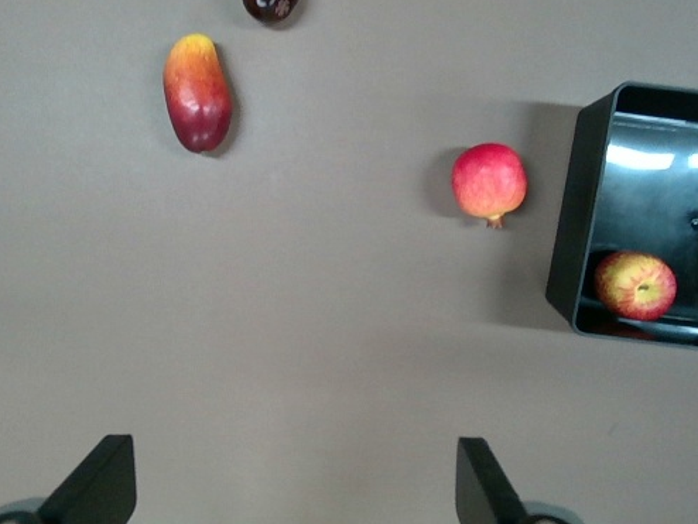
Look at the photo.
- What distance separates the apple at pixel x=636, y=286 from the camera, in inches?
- 22.4 inches.
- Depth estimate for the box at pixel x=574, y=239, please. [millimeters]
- 564 millimeters.
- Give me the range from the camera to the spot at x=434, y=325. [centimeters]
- 64.3 centimeters.
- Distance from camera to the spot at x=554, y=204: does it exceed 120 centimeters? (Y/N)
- N.
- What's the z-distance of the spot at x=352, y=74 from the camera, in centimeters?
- 59.9 centimeters.
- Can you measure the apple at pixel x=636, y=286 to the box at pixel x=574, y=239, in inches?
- 3.2 inches.
